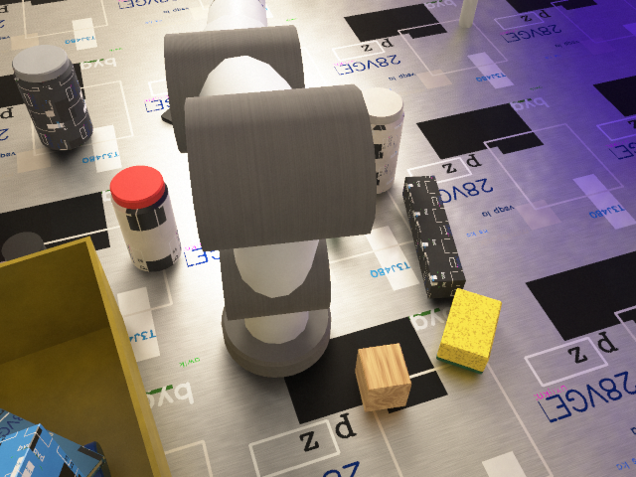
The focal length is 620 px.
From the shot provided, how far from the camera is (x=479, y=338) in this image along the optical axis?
0.767m

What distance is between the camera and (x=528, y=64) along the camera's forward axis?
3.967ft

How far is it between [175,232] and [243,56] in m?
0.377

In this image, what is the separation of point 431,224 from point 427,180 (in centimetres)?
8.8

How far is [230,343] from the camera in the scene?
30.00 inches

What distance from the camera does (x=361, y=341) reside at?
80.5 centimetres

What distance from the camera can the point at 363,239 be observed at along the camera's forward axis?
0.915 m

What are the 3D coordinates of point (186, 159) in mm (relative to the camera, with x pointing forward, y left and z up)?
(1019, 216, 129)

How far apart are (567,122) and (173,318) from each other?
29.64 inches

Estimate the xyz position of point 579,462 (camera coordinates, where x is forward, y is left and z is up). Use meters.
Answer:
(0.710, -0.297, -0.254)

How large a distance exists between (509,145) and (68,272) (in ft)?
2.387

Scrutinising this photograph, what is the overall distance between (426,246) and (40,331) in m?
0.510

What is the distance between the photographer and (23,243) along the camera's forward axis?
870 millimetres

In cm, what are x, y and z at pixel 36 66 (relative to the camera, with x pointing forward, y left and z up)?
(92.5, 42.1, 25.7)

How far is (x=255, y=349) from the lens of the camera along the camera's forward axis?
75.5cm

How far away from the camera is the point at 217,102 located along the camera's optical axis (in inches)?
15.66

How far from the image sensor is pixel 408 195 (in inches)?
36.62

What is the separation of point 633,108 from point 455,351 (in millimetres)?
655
